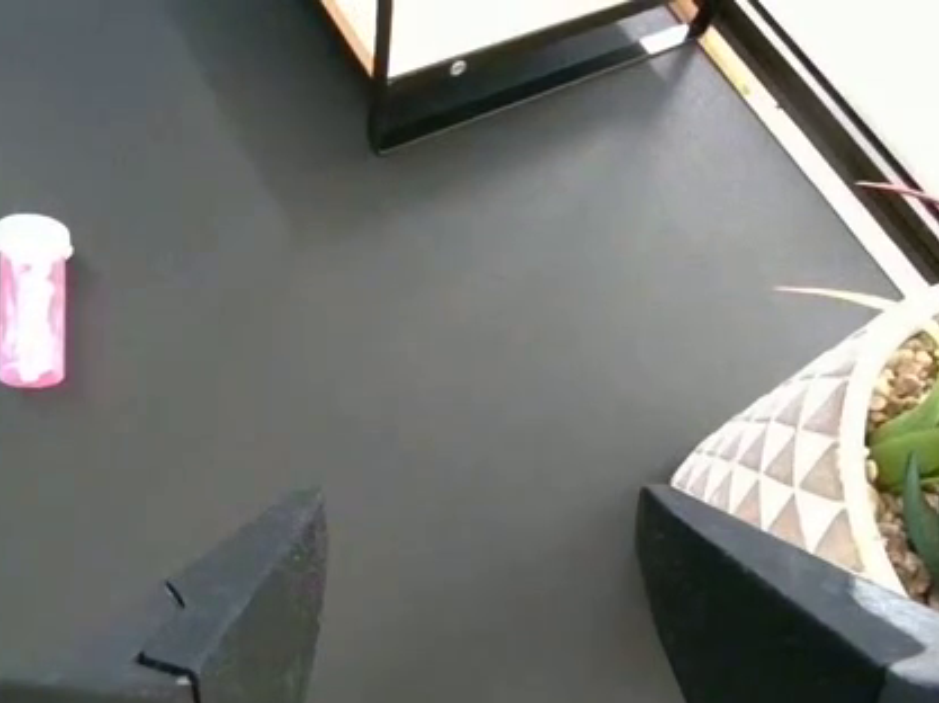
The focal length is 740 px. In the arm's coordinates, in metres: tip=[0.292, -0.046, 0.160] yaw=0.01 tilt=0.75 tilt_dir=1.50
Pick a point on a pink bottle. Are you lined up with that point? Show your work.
Pink bottle: at (32, 235)
Spot straight below the gripper: (421, 627)
Gap right in the picture ~ -0.153 m
Gap up in the picture ~ 0.139 m
Picture right, in the arm's axes = (cos(yaw), sin(yaw)) = (cos(0.01), sin(0.01)) = (1.000, 0.010)
Picture up, in the arm's axes = (-sin(yaw), cos(yaw)) = (-0.010, 1.000)
Move = gap right * picture right + gap up * picture up = -0.153 * (1.000, 0.010) + 0.139 * (-0.010, 1.000) = (-0.154, 0.137) m
Target = tip + move = (0.292, -0.046) + (-0.154, 0.137) = (0.138, 0.091) m
Distance to move = sqrt((-0.154)**2 + 0.137**2) = 0.206 m
Lined up (within 0.02 m)? 0.206 >= 0.02, so no
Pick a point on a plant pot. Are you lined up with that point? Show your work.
Plant pot: at (773, 469)
Spot straight below the gripper: (421, 627)
Gap right in the picture ~ 0.091 m
Gap up in the picture ~ 0.035 m
Picture right, in the arm's axes = (cos(yaw), sin(yaw)) = (cos(0.01), sin(0.01)) = (1.000, 0.010)
Picture up, in the arm's axes = (-sin(yaw), cos(yaw)) = (-0.010, 1.000)
Move = gap right * picture right + gap up * picture up = 0.091 * (1.000, 0.010) + 0.035 * (-0.010, 1.000) = (0.091, 0.036) m
Target = tip + move = (0.292, -0.046) + (0.091, 0.036) = (0.383, -0.010) m
Distance to move = sqrt(0.091**2 + 0.036**2) = 0.098 m
Lined up (within 0.02 m)? 0.098 >= 0.02, so no
